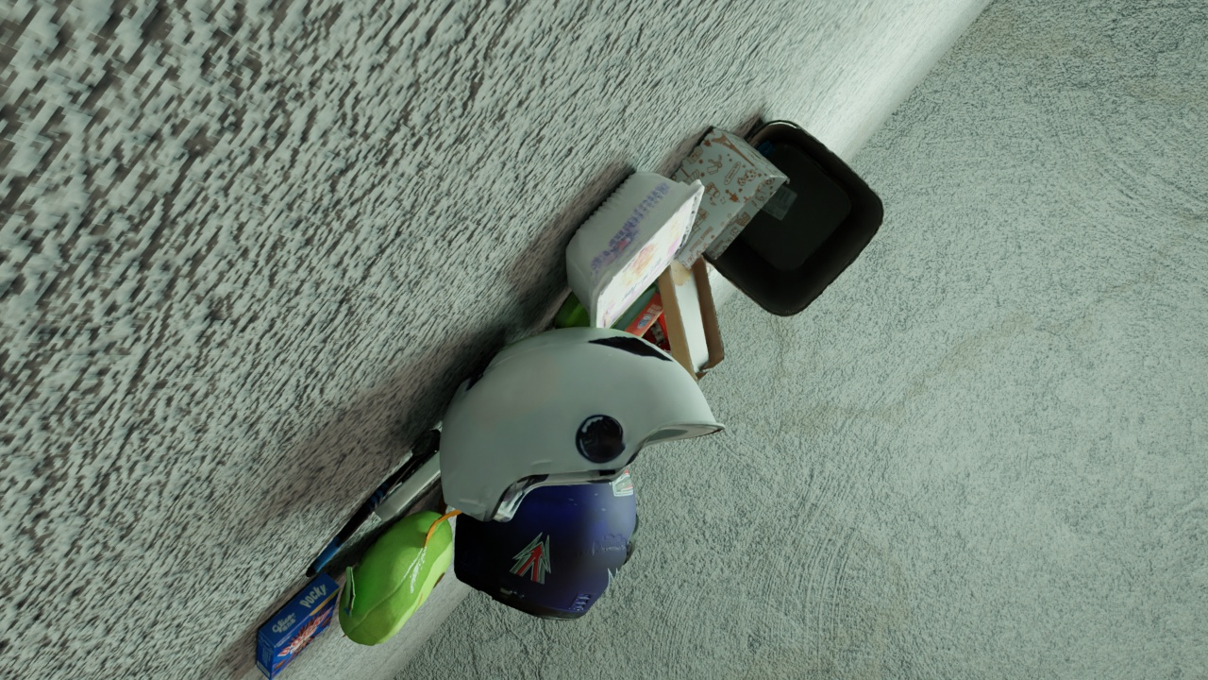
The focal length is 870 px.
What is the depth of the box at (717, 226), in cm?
95.7
